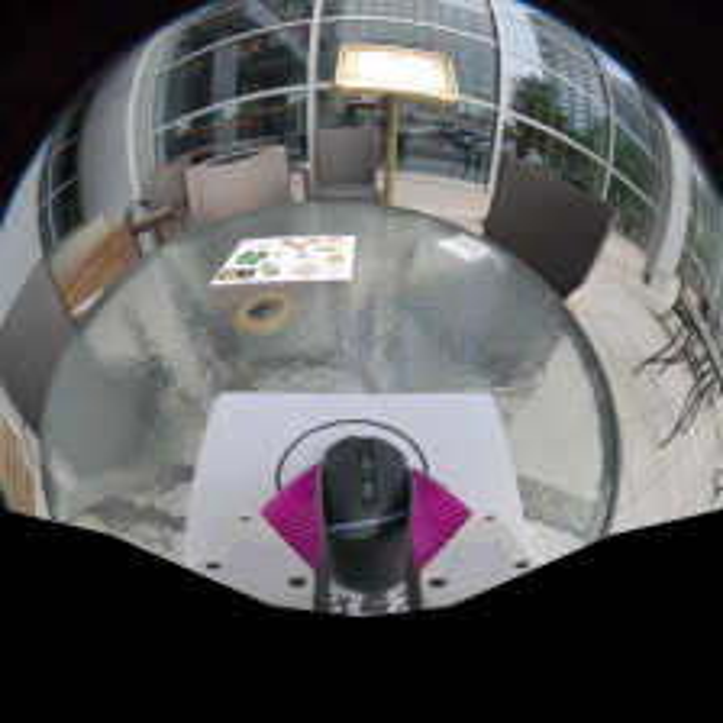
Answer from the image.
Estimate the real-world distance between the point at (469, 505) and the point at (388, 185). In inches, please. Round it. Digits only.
44
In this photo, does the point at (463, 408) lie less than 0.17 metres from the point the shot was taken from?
nope
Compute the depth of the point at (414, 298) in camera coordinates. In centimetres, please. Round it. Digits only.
36
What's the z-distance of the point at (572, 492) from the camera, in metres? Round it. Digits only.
0.18
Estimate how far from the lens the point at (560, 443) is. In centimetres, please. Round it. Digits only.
22
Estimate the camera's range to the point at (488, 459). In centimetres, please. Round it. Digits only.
21
